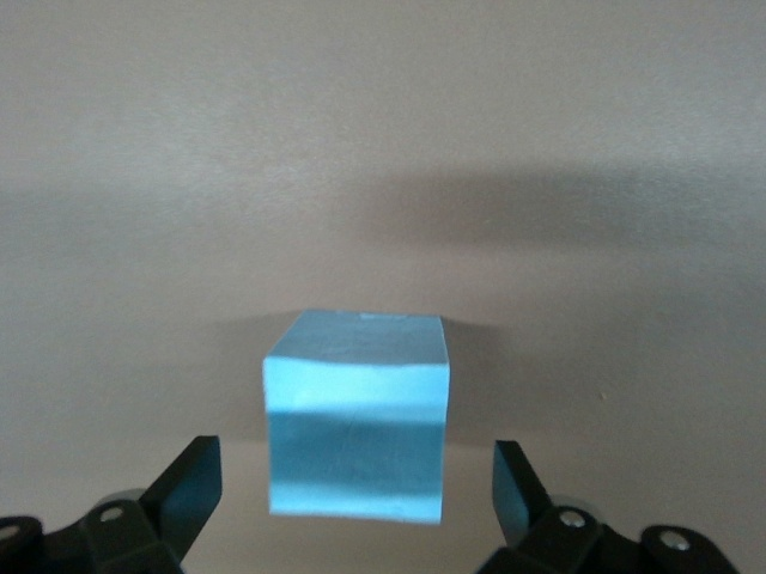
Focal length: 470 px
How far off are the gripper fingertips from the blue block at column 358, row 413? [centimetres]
3.0
